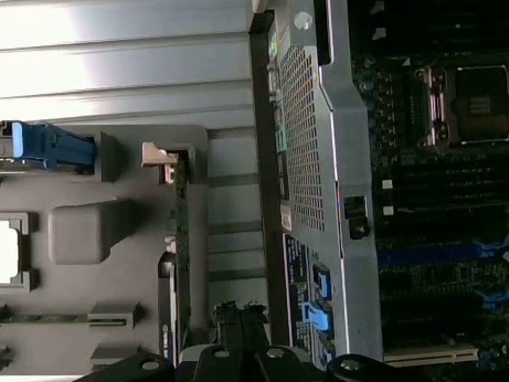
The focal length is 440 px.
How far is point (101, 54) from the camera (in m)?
0.36
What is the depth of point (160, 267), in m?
0.29
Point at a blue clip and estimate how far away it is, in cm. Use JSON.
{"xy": [45, 142], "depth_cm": 21.7}
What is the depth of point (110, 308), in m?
0.35
